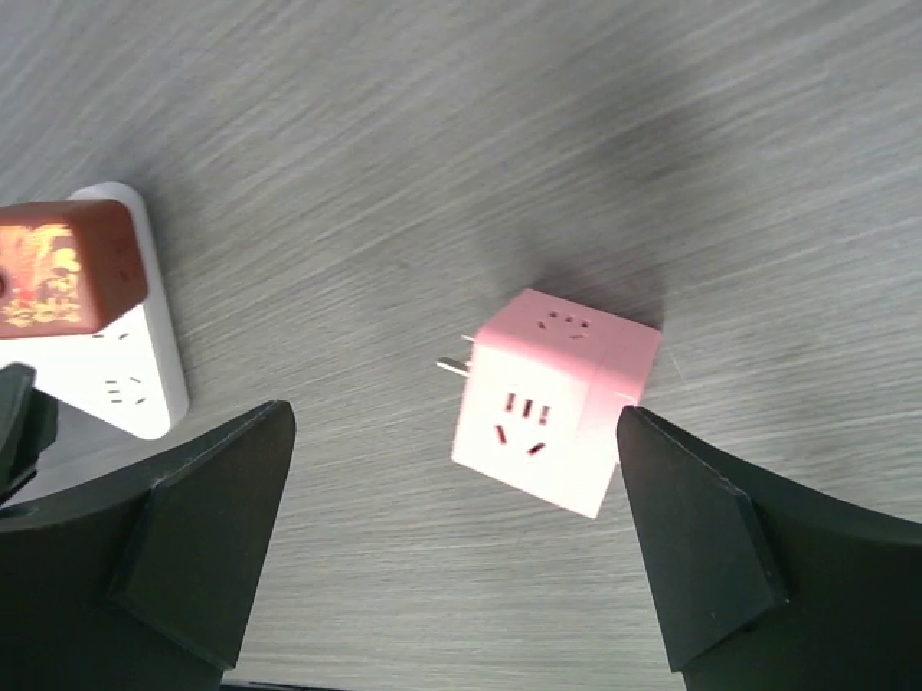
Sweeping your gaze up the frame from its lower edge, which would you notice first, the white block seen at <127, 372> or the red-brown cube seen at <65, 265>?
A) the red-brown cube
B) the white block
B

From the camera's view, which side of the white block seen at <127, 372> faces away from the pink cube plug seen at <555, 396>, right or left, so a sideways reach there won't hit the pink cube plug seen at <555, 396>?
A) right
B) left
B

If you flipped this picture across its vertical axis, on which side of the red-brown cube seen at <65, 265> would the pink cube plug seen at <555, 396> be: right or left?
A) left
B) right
A

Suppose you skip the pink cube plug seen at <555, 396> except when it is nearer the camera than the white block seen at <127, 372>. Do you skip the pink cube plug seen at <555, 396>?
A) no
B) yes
A

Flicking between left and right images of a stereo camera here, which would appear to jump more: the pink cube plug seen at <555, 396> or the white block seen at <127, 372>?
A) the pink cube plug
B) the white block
A

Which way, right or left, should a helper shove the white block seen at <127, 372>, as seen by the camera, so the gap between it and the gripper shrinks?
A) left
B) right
B

